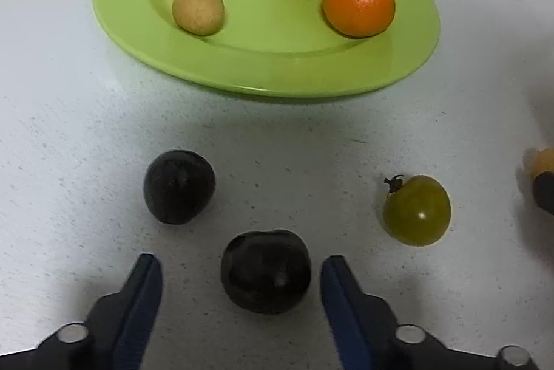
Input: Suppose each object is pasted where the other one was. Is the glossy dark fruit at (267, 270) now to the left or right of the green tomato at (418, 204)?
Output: right
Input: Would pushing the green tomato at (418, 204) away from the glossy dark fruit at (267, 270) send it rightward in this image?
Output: yes
